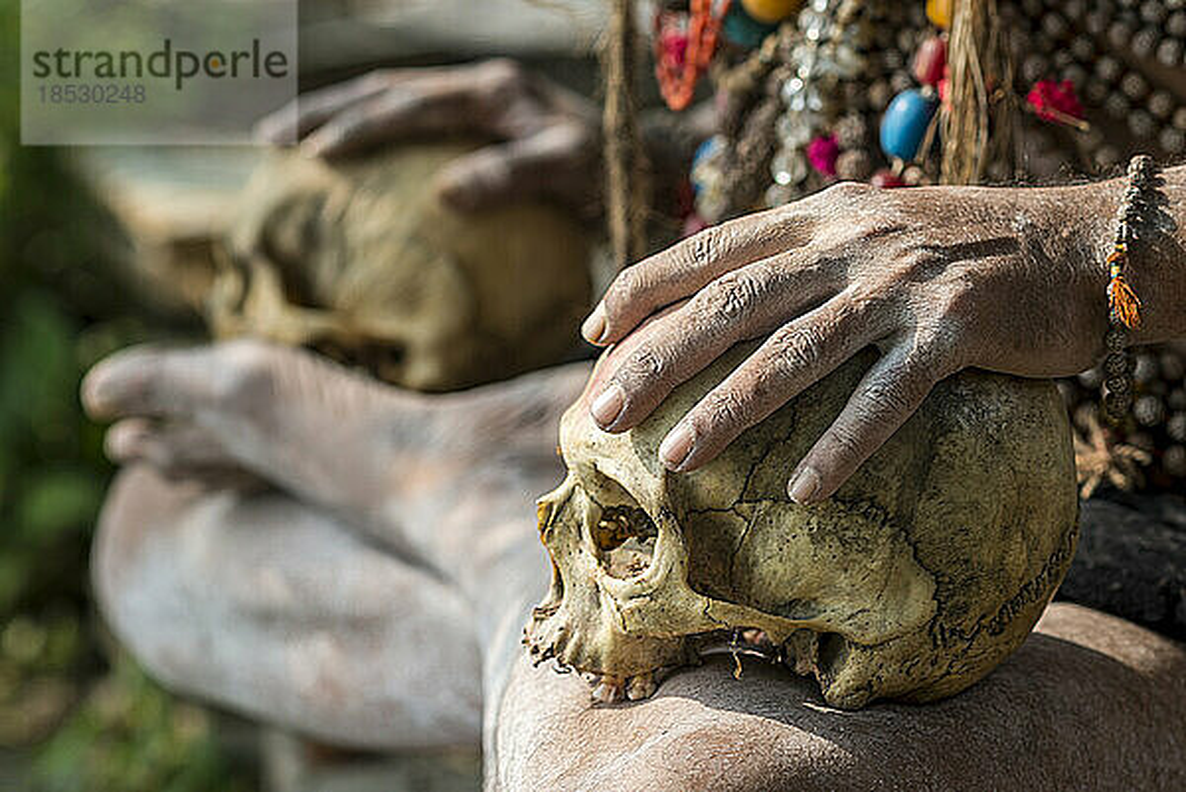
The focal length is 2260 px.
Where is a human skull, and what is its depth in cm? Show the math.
Pixel: (817, 563)
Edges: (556, 567), (1074, 516)
Span in the image = √((1074 - 556)² + (567 - 516)²) = 521 px
Real span ≈ 17.5 cm
Depth = focal length × real span / span in the image = 2260 × 17.5 / 521 = 75.9 cm
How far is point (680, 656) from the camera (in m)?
0.814
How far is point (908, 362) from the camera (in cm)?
73.0
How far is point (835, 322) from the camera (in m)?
0.729
